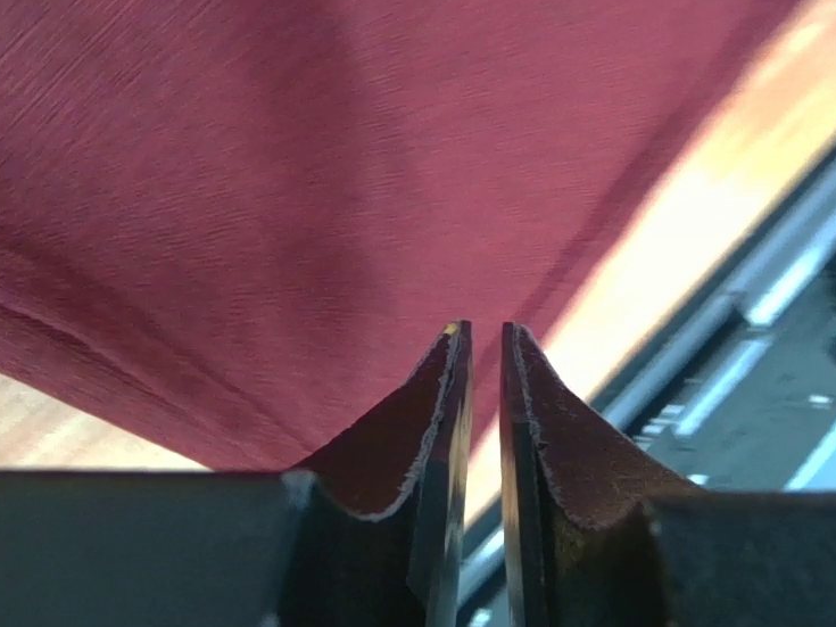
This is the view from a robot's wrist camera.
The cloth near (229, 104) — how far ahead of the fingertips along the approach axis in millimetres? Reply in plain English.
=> Roughly 42 millimetres.
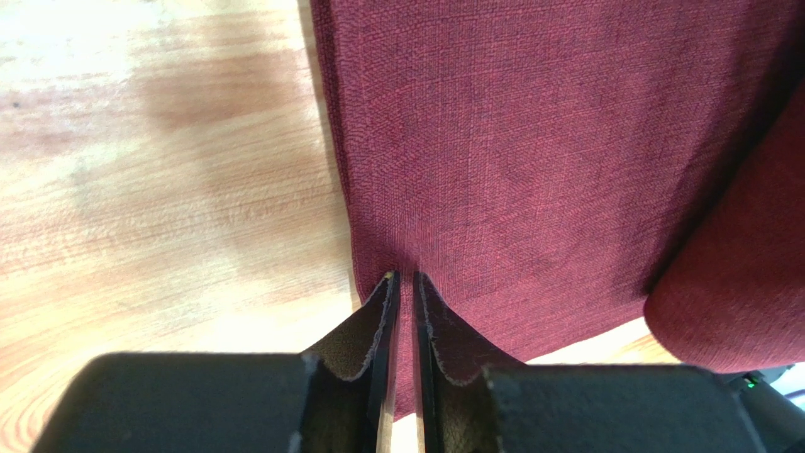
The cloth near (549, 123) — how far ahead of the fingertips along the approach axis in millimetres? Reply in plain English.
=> Roughly 35 millimetres.
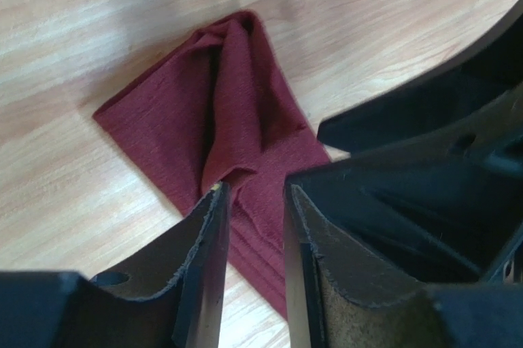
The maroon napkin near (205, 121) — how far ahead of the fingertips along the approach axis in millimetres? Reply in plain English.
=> Roughly 71 millimetres.
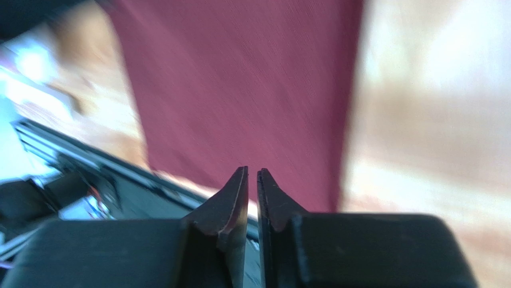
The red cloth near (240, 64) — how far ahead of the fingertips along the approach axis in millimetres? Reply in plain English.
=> Roughly 107 millimetres.
